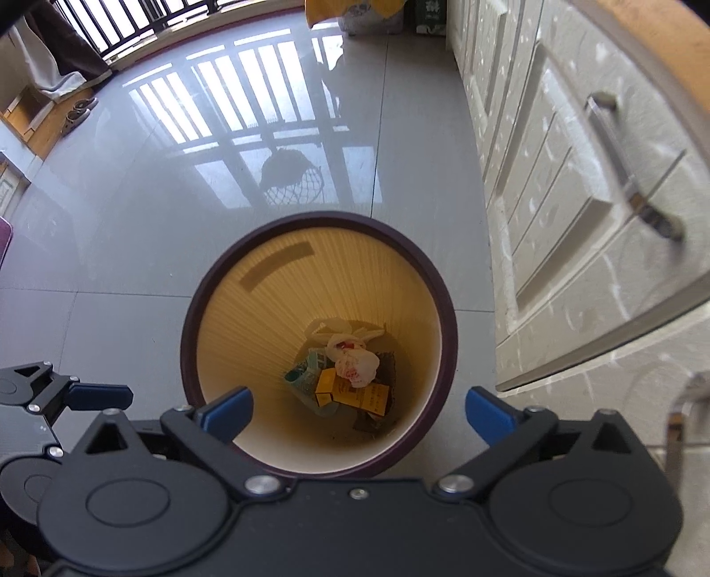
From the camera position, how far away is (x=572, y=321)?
0.210 meters

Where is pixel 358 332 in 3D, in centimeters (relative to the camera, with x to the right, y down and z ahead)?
(-0.7, 3.6, 51.6)

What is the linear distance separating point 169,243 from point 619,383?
80.2 centimetres

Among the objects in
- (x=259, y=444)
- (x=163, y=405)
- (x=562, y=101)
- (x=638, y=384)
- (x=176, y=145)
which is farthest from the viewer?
(x=176, y=145)

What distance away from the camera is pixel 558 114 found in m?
0.206

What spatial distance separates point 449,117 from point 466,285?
0.450 m

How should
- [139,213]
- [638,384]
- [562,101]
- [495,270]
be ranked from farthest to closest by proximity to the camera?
[139,213]
[495,270]
[562,101]
[638,384]

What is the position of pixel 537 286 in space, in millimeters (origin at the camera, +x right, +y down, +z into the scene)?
(167, -22, 286)

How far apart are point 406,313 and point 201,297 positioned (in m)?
0.222

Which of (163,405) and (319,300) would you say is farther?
(163,405)

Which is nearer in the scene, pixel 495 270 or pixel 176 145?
pixel 495 270

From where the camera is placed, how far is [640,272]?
0.128 m

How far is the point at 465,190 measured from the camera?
60.8 cm

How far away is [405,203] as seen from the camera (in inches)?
24.12

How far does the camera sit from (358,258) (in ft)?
1.166

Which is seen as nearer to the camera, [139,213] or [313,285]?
[313,285]

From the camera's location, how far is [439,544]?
41 mm

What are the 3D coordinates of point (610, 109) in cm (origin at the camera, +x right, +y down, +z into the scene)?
(14.7, -11.8, 12.7)

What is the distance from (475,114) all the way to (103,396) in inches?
27.71

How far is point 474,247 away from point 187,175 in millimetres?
723

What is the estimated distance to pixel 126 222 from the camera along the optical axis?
2.320 ft

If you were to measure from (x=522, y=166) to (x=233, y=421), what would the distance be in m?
0.366

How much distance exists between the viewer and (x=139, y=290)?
620 millimetres
